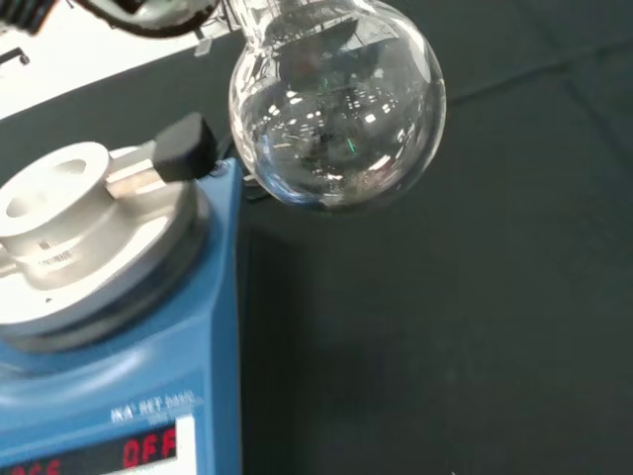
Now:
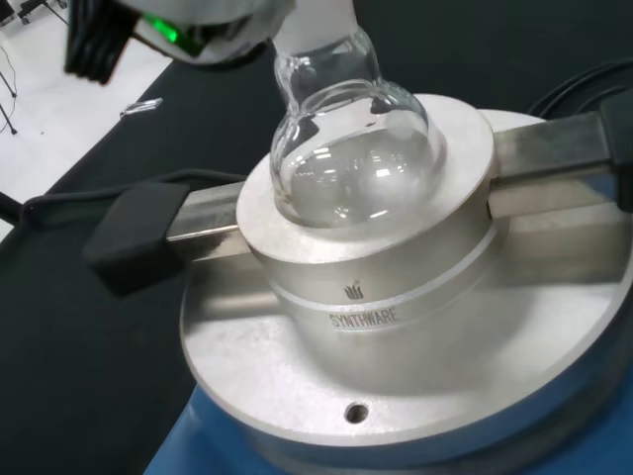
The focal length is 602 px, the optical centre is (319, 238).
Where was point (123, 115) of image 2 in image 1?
out of view
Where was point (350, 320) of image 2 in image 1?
[49, 262]
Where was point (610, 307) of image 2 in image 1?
[164, 226]
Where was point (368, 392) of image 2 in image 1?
[56, 291]
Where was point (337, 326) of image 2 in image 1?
[44, 268]
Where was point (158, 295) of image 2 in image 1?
out of view
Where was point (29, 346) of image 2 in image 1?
out of view
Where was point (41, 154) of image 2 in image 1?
out of view
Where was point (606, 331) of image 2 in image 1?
[162, 237]
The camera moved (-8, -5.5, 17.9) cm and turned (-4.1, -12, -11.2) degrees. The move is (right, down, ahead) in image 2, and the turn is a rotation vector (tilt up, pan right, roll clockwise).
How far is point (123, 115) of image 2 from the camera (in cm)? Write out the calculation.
In image 1: out of view, so can't triangulate
Depth by eye ≈ 61.5 cm
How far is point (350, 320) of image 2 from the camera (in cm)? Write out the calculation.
In image 1: (49, 262)
Lens distortion: small
With the camera's turn undone = (49, 262) rotated by (4.1, 12, 11.2) degrees = (193, 181)
Parallax in x = 193 - 350 = -157 px
Pixels from centre = 193 - 319 = -126 px
Depth = (focal length * move right - pixels from centre * move ahead) / parallax = (602 * (-8) - (-126) * 17.9) / (-157) = (-4816 - (-2255.4)) / (-157) = -2560.6 / (-157) = 16.3 cm
